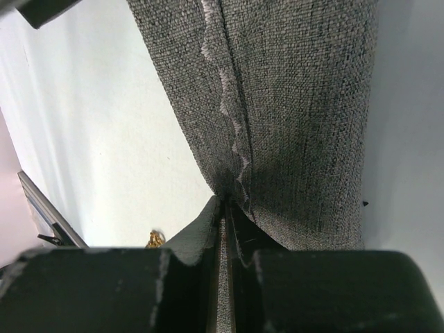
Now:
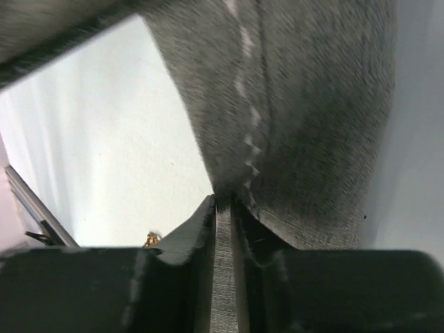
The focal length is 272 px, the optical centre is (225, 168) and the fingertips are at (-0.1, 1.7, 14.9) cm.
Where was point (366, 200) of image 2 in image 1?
[361, 187]
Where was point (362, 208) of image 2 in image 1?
[356, 195]
